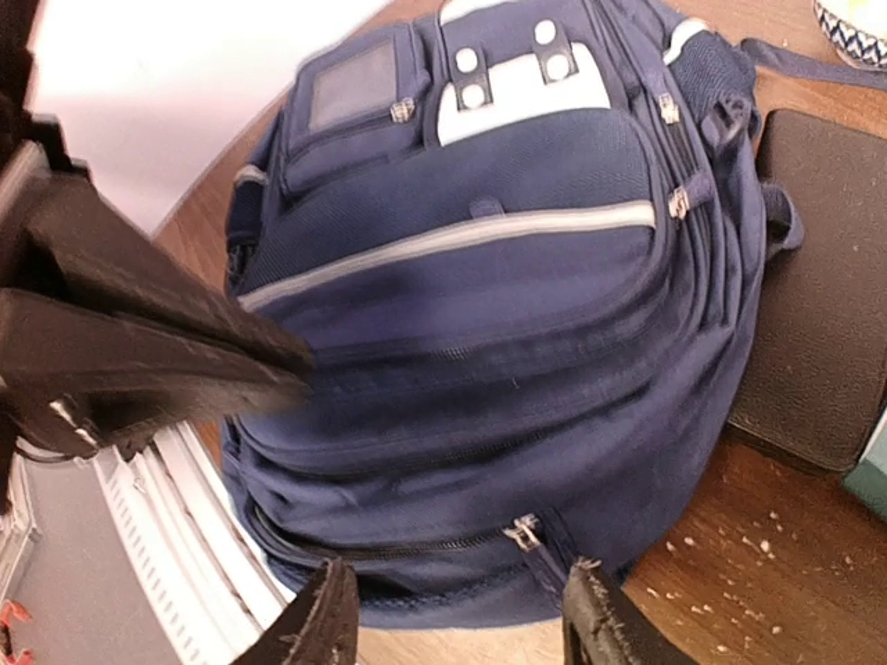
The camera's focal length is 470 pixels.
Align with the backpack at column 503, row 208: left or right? right
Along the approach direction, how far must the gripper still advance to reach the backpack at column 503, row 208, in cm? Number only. 15.1
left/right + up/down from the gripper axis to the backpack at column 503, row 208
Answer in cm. right: 2.2 and up: 5.4
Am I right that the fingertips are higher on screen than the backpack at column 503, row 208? no
